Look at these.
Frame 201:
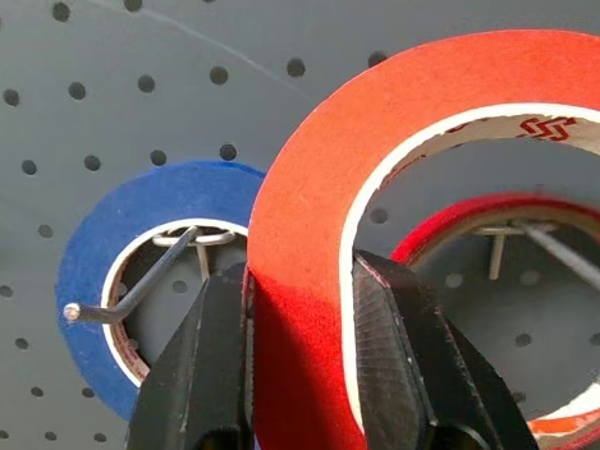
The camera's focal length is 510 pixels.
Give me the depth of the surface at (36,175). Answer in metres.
0.17

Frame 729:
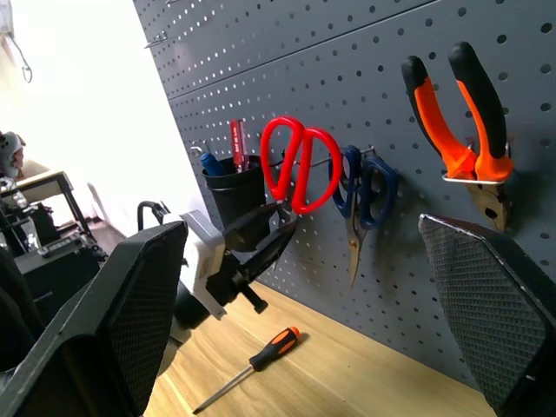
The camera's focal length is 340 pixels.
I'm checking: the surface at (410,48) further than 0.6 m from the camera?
No

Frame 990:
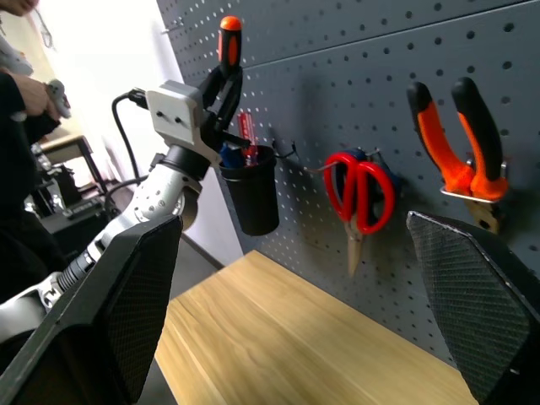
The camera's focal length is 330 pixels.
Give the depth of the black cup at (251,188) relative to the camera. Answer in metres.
0.46

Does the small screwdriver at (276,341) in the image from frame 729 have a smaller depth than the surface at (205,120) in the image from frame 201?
No

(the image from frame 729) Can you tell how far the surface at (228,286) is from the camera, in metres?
0.32

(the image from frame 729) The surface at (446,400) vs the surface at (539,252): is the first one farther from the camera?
Yes

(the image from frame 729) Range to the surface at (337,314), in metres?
0.52

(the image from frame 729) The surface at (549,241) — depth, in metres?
0.26

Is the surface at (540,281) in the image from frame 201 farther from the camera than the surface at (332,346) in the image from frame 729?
No

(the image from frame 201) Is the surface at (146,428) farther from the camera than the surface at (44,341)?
No

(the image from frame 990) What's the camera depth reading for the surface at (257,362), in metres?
0.49

